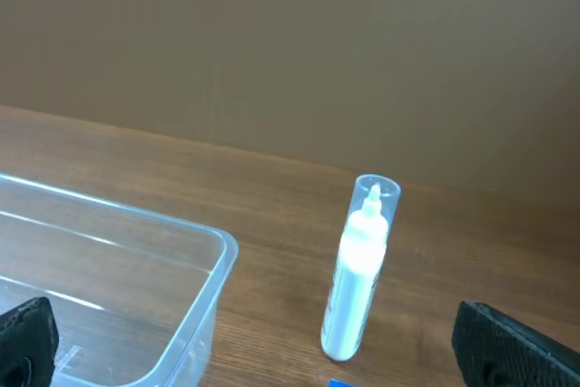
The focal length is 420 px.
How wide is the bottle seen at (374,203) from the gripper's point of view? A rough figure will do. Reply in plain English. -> A grasp on the bottle seen at (374,203) requires a jaw opening of about 1 inch.
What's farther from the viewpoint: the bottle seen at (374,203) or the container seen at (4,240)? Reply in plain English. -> Measured from the camera, the farther of the bottle seen at (374,203) and the container seen at (4,240) is the container.
